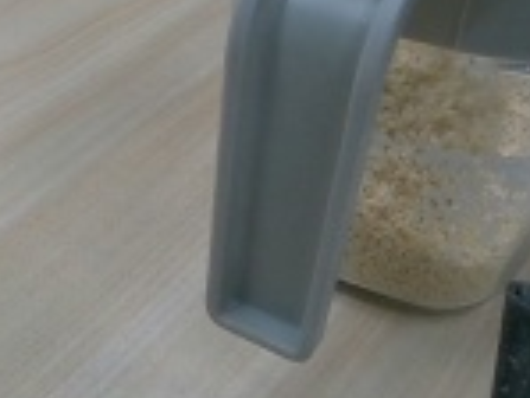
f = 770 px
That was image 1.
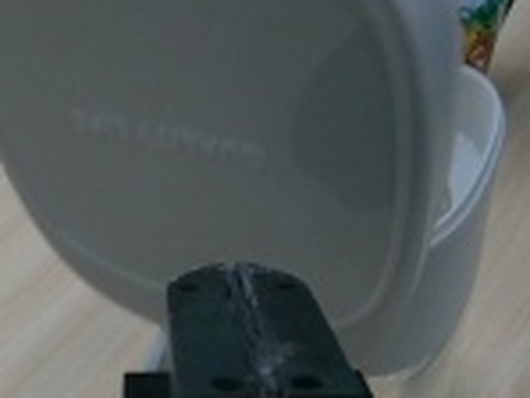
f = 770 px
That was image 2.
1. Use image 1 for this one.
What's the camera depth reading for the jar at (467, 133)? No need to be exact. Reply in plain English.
The camera is 6 inches from the jar at (467, 133).
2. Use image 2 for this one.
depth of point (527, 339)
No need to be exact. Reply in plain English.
10 inches or so.
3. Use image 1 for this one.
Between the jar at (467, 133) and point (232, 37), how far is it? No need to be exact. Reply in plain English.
The distance is about 2 inches.
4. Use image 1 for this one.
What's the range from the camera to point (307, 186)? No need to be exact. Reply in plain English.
Point (307, 186) sits about 5 inches away.
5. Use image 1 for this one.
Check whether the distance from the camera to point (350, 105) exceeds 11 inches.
No.
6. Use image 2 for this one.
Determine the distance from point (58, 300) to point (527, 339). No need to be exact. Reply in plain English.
approx 6 inches
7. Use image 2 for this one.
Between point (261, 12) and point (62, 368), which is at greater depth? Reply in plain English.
Point (62, 368) is further.
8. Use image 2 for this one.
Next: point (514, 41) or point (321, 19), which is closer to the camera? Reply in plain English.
Closer: point (321, 19)
